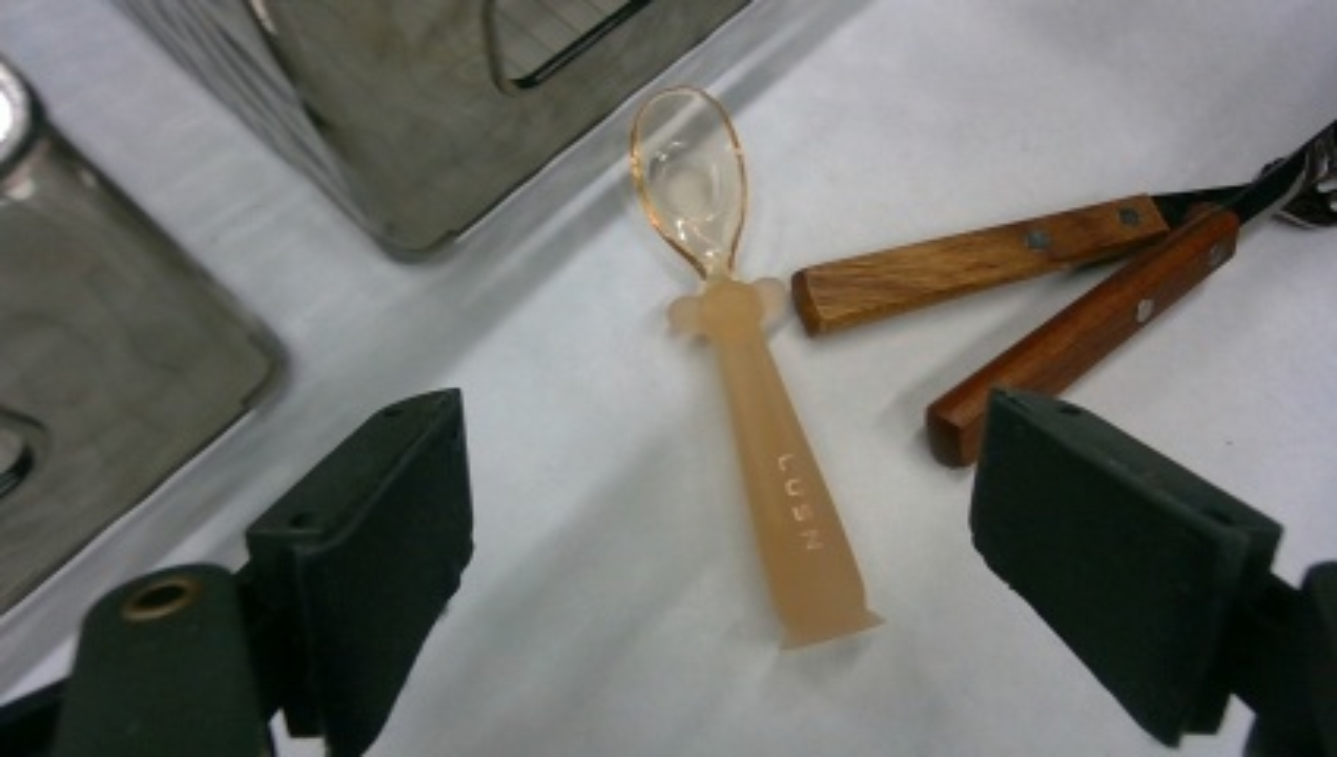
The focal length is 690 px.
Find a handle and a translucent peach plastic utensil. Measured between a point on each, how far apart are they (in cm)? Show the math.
Handle: at (856, 291), depth: about 15.9 cm
Translucent peach plastic utensil: at (688, 175), depth: about 17.9 cm
Offset in the image plane: about 5.1 cm
Depth offset = 17.9 - 15.9 = 2.0 cm
Straight-line distance = sqrt(offset in the image plane^2 + depth offset^2) = sqrt(5.1^2 + 2.0^2) = 5.5 cm
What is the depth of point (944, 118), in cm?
19.4
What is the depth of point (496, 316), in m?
0.161
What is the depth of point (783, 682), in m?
0.138
